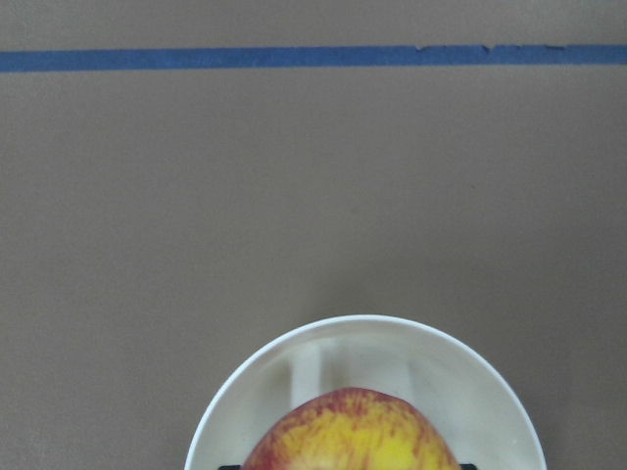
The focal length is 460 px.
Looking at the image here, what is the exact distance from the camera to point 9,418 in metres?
0.191

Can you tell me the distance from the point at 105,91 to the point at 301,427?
16.5 cm

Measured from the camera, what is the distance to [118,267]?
19.7cm

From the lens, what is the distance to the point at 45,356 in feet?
0.634

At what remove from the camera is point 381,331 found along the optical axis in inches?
6.86

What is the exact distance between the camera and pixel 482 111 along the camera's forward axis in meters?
0.206

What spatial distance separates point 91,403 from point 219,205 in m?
0.100

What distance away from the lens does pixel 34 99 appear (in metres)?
0.203

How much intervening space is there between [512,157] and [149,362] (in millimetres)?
183

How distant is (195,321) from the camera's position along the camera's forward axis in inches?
7.71

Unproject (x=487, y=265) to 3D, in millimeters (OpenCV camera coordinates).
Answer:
(76, 12, 200)

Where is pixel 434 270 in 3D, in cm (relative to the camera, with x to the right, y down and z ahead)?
(5.3, 1.4, 19.9)

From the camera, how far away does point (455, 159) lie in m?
0.204

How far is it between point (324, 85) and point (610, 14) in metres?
0.138

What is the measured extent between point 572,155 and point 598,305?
0.067 meters

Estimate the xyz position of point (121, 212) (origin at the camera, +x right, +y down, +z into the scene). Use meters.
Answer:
(-0.084, -0.011, 0.199)

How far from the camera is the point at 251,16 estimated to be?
0.208m

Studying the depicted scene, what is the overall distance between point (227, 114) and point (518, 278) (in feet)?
0.484
